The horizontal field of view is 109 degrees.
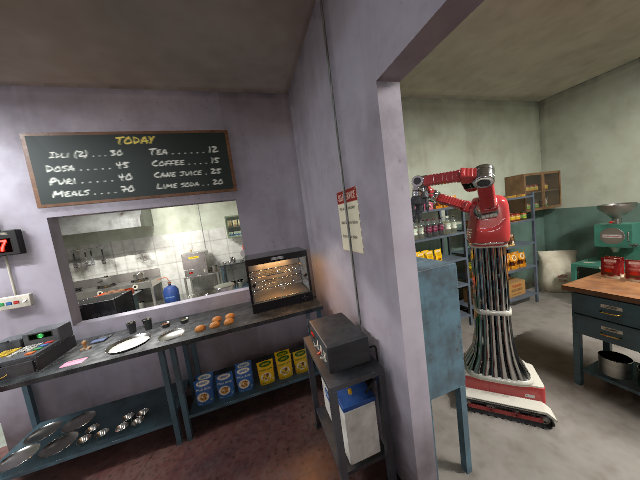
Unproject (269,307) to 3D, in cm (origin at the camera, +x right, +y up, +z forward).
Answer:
(-45.5, -60.8, 206.4)

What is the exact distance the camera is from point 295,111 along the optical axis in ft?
7.490

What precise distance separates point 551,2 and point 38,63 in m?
3.770

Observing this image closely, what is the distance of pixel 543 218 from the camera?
377.5cm

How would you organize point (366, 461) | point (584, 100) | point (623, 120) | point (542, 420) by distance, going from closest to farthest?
point (366, 461) → point (542, 420) → point (623, 120) → point (584, 100)

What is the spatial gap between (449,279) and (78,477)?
2859 millimetres

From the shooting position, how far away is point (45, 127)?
1.881 meters

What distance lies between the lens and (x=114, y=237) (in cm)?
516.6

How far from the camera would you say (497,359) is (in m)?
1.696

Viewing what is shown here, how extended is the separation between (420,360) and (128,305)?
2.841 m

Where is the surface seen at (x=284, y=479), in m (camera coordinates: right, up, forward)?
(-0.223, -1.507, 1.442)

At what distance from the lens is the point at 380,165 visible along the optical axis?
3.496 feet

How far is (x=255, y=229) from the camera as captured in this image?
241.7cm

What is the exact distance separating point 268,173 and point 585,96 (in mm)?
4406

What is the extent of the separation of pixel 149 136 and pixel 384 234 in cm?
228.5

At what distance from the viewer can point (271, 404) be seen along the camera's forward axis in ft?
6.756

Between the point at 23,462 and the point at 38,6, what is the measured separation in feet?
9.466

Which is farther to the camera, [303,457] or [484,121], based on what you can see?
[484,121]

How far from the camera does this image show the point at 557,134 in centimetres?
345.6

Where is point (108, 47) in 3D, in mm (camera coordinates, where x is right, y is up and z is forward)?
(-1460, 1329, 1582)

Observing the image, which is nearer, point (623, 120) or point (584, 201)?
point (623, 120)

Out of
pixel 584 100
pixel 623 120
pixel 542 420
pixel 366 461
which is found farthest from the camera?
pixel 584 100

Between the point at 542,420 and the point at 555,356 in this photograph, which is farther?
the point at 555,356
